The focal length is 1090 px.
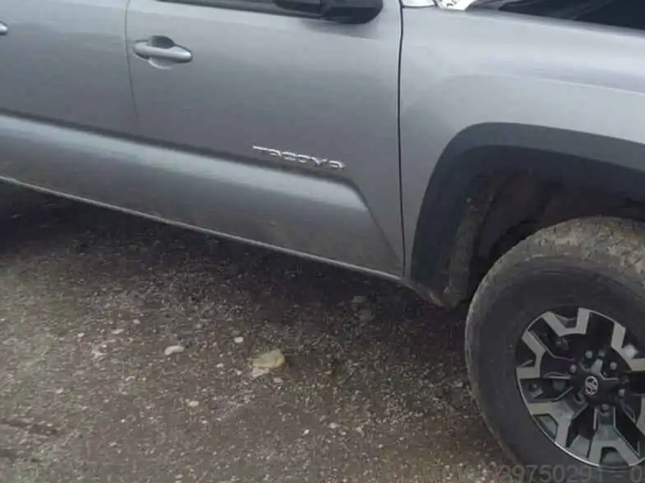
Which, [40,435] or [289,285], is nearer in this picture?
[40,435]

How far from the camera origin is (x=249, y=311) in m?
4.43

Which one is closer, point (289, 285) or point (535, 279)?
point (535, 279)

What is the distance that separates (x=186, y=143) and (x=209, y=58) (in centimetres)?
34

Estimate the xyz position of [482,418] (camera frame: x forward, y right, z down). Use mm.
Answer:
(3520, 517, 568)

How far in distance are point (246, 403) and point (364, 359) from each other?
1.56 ft

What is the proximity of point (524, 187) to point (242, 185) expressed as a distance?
98 centimetres

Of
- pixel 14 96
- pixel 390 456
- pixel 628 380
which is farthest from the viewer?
pixel 14 96

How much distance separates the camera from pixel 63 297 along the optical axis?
186 inches

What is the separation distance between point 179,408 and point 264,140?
0.99 meters

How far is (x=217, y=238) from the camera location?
4.98 metres

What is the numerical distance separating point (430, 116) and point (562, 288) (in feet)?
1.99

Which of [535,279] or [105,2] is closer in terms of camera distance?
[535,279]

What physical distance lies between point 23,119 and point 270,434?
1.59 metres

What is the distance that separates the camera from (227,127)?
3.55 meters

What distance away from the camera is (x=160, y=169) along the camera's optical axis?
383cm

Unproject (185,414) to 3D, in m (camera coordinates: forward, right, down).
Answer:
(3.77, -0.45, 0.57)

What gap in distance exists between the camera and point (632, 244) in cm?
273

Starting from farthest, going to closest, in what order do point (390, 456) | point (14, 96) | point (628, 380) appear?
1. point (14, 96)
2. point (390, 456)
3. point (628, 380)

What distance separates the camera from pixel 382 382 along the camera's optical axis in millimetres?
3848

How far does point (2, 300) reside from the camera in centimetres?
475

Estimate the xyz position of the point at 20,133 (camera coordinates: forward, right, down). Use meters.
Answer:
(4.27, -1.14, -0.42)

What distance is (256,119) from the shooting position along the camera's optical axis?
3.46m
